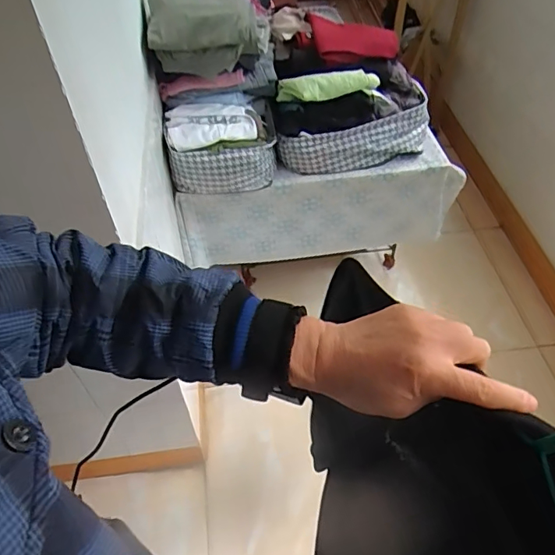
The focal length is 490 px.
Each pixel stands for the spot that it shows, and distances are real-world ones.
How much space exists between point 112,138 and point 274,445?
103.1cm

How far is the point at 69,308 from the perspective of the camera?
14.16 inches

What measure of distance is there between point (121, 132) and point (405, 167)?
821mm

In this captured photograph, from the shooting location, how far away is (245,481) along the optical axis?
4.921 ft

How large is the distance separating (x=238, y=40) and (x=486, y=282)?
1.424 meters

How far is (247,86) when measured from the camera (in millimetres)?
1306

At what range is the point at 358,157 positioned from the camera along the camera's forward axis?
1424 millimetres

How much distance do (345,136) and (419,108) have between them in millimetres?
223

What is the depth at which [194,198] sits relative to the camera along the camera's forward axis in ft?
4.499

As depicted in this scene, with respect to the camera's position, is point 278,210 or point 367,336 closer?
point 367,336

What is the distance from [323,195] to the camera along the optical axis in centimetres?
144.9

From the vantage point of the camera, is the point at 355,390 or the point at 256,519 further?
the point at 256,519

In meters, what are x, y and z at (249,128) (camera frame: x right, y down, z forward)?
(-0.073, -0.391, 1.271)

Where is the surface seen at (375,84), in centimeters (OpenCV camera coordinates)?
(26.1, -51.5, 129.9)

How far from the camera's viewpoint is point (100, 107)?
3.738 ft

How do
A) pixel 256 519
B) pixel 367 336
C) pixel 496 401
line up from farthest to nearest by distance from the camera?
pixel 256 519
pixel 367 336
pixel 496 401

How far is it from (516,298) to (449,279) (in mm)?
286

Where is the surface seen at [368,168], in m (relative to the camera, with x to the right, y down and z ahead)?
(0.270, -0.324, 1.449)

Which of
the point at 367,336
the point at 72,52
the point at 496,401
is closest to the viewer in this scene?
the point at 496,401

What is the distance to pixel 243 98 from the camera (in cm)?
135.7

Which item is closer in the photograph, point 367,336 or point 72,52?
point 367,336

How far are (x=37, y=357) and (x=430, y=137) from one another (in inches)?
53.31

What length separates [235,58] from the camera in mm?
1212
